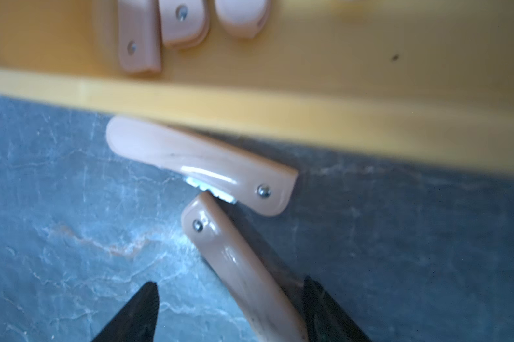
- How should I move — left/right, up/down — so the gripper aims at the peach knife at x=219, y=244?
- 0.4 cm left, then 1.3 cm up
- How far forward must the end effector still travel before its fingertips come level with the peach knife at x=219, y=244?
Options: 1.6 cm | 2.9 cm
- 1.6 cm
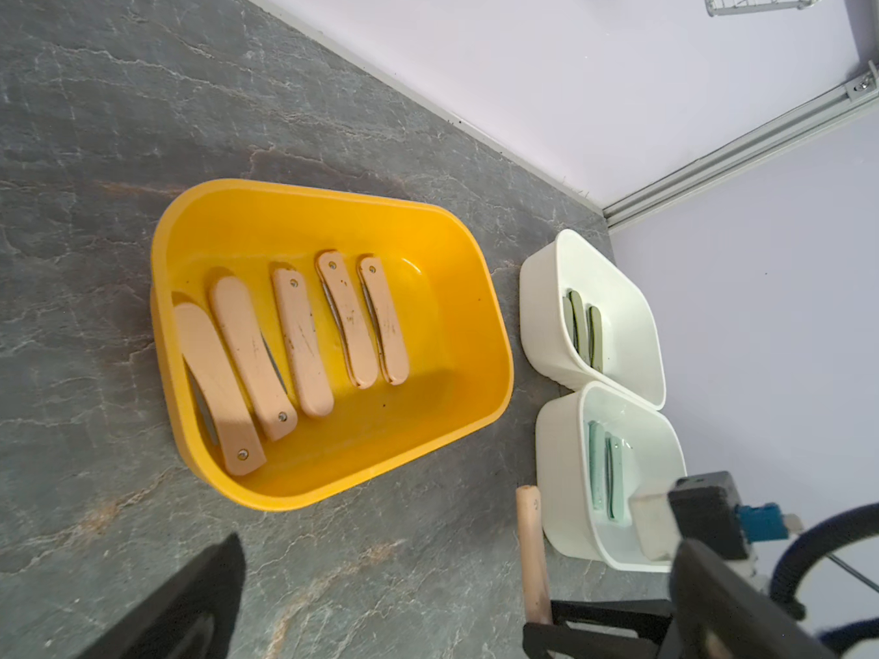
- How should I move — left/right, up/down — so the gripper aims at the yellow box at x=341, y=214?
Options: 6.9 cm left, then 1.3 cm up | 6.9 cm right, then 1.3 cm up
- 6.9 cm left, then 1.3 cm up
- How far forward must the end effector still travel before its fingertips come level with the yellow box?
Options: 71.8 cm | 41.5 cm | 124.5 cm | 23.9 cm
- 23.9 cm
